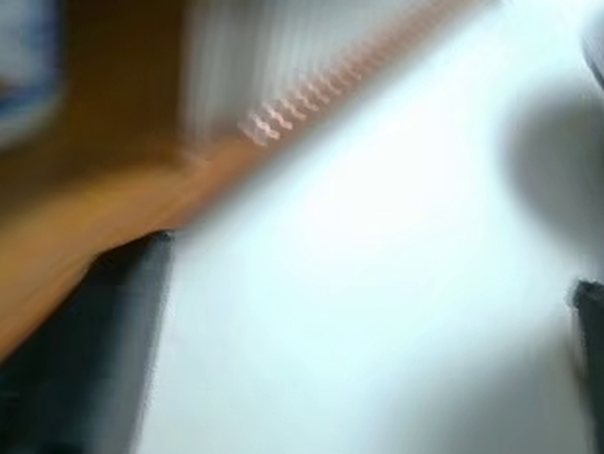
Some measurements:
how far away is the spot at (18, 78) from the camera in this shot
The camera is 226 millimeters from the spot at (18, 78).
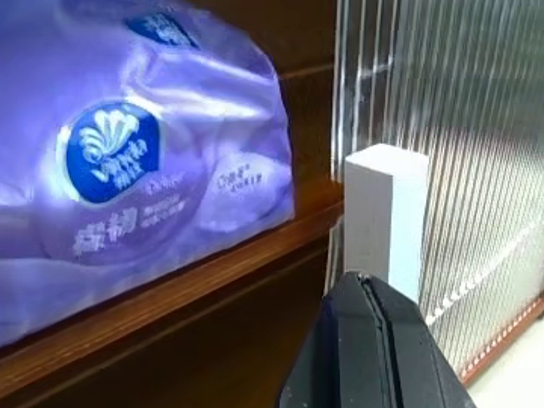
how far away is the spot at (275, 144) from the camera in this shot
The camera is 171 millimeters from the spot at (275, 144).
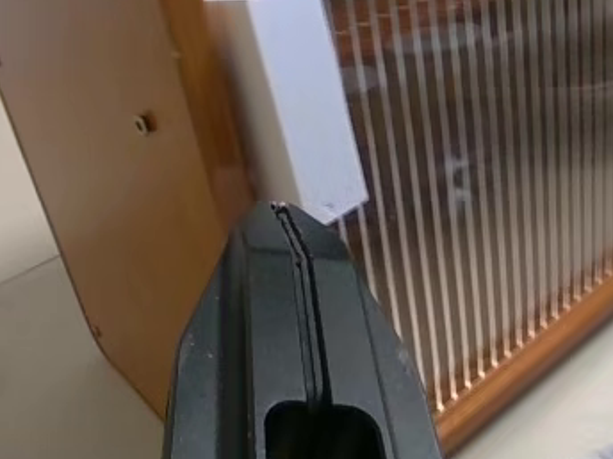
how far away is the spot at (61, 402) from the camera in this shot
The camera is 276 millimeters from the spot at (61, 402).
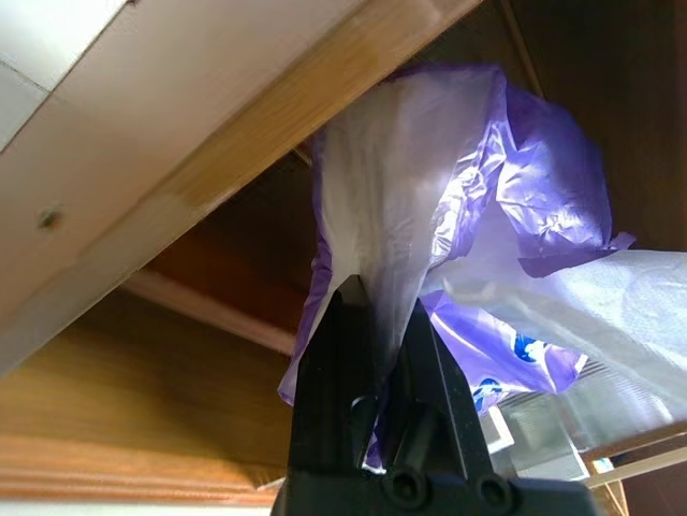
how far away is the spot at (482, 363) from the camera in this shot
The camera is 130 millimeters from the spot at (482, 363).
